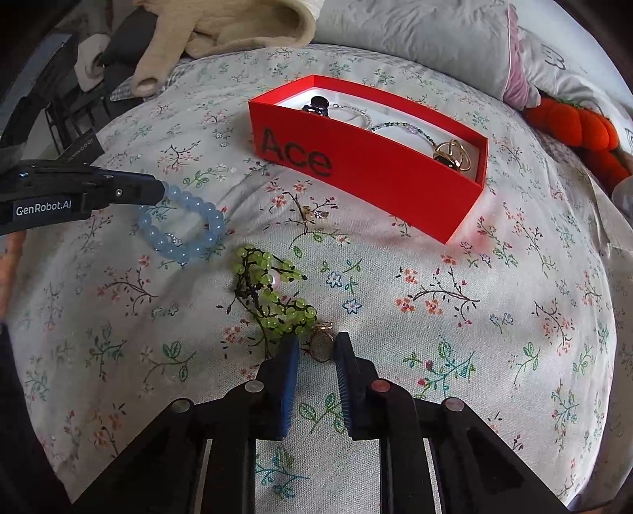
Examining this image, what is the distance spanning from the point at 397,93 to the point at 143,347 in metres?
0.45

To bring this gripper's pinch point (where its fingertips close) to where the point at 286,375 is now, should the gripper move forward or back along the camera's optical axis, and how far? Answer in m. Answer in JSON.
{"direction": "back", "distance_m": 0.044}

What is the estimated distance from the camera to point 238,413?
0.06 meters

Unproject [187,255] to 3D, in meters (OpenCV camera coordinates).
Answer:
(-0.091, -0.016, 0.152)

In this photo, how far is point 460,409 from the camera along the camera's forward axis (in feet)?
0.20

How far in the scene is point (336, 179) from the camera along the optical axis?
17.1 centimetres

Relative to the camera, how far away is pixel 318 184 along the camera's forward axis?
17.7cm

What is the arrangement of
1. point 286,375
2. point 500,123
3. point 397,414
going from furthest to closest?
1. point 500,123
2. point 286,375
3. point 397,414

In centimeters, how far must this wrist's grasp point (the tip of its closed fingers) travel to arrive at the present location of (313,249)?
5.5

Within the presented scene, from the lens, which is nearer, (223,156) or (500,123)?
(223,156)

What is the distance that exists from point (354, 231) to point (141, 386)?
0.16m

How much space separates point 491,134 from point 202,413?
1.480ft

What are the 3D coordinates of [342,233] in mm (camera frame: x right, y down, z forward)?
(15, -28, 148)

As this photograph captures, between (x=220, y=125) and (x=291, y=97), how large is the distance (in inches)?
3.74

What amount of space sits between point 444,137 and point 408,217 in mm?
86

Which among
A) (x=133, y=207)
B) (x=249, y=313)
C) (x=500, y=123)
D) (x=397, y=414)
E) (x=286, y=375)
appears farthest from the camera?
(x=500, y=123)

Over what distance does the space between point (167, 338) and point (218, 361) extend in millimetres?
33

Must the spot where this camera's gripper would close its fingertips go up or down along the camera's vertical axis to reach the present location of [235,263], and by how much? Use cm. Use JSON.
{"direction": "up", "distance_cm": 4.5}

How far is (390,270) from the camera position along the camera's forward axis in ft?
0.45

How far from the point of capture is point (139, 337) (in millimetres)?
114

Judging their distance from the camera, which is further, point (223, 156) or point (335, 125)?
point (223, 156)

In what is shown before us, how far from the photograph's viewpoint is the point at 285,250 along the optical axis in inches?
5.58

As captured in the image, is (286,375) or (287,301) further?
(287,301)

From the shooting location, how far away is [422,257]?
0.14 metres

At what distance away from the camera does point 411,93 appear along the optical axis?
28.9 cm

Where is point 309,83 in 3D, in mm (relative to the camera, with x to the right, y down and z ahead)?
(-8, -192, 183)

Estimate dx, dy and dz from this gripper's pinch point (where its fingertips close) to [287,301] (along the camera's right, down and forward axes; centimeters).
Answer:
(-1.7, -2.4, 0.3)
